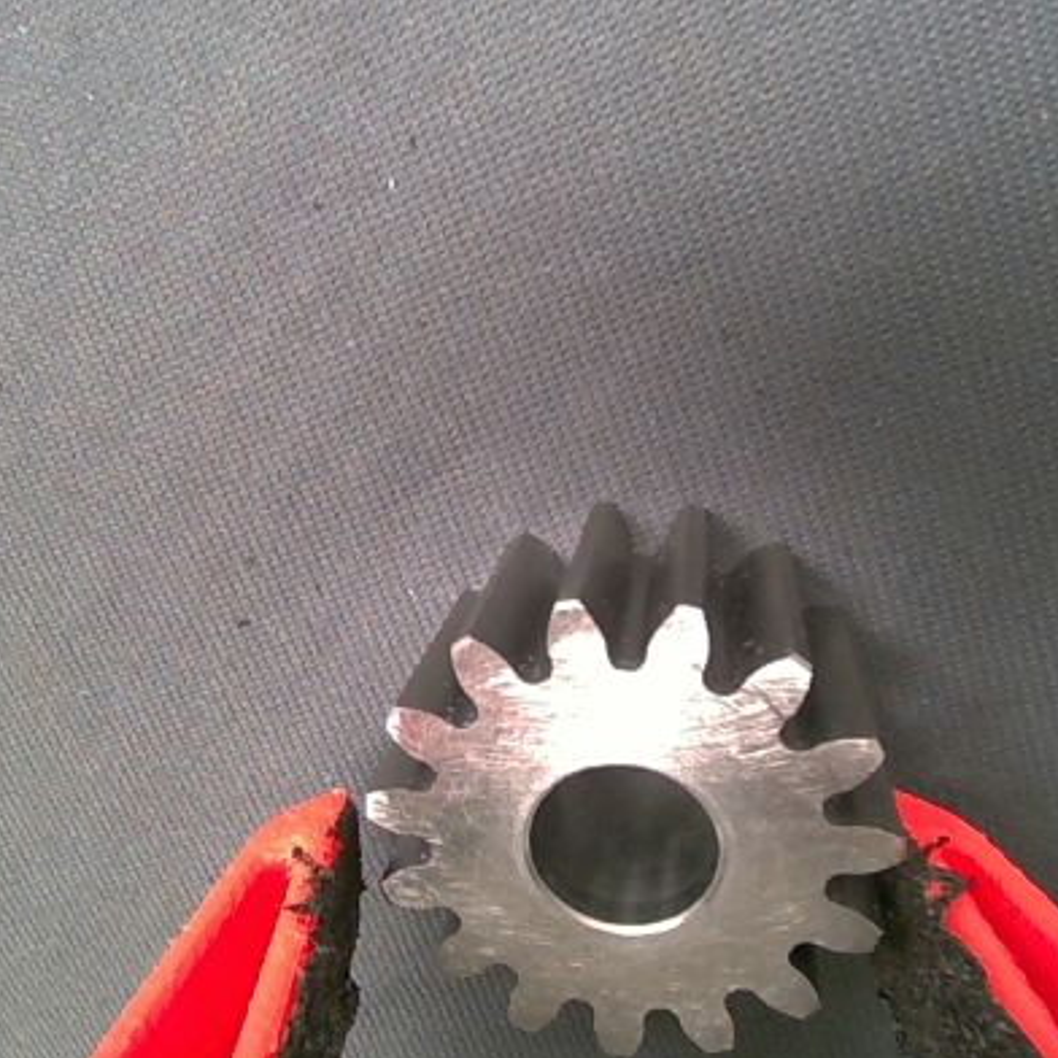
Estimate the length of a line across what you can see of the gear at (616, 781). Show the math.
Real span ≈ 4.7 cm
Edges: (516, 543), (728, 1045)
Span in the image = √((728 - 516)² + (1045 - 543)²) = 545 px
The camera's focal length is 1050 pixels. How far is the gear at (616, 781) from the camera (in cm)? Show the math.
Distance from the camera = focal length × real span / span in the image = 1050 × 4.7 / 545 = 9.1 cm
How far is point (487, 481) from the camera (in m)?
0.098
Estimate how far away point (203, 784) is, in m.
0.115
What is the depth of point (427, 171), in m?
0.089
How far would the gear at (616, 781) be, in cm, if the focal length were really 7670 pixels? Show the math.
Distance from the camera = focal length × real span / span in the image = 7670 × 4.7 / 545 = 66.1 cm
